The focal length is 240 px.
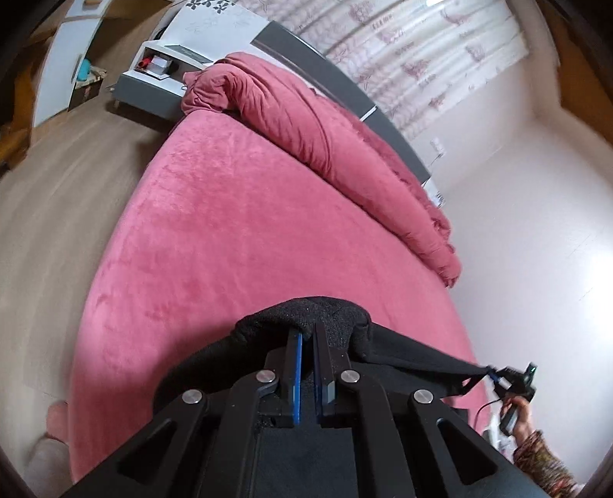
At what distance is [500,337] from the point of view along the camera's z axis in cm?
135.7

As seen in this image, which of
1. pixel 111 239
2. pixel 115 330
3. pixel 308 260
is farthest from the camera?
pixel 308 260

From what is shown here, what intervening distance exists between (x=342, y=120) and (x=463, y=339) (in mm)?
1244

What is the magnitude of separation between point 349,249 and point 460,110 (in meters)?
2.046

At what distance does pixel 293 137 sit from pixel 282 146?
44 mm

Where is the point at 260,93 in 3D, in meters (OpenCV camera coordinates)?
(-0.127, -0.445, 0.562)

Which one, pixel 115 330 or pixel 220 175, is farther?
pixel 220 175

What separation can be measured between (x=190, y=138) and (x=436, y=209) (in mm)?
1300

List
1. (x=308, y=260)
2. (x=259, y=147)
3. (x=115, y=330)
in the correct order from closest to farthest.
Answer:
(x=115, y=330) < (x=308, y=260) < (x=259, y=147)

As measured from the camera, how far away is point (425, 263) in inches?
45.89

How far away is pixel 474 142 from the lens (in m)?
1.810

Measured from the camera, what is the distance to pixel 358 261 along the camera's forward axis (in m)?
0.555

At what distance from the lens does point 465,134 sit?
1.738 m

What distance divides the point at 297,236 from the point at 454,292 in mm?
2026

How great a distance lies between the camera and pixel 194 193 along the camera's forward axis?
32.6 cm

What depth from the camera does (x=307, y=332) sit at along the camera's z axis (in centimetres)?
11.7

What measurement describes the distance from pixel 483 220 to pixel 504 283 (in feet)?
2.212

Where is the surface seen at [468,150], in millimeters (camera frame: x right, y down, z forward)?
(1677, -1059, 1888)

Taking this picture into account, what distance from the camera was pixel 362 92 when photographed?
135.2 cm

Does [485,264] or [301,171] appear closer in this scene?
[301,171]

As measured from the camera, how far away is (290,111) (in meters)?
0.603

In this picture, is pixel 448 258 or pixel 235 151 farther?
pixel 448 258

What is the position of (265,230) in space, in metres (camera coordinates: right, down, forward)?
(-0.068, -0.030, 0.386)
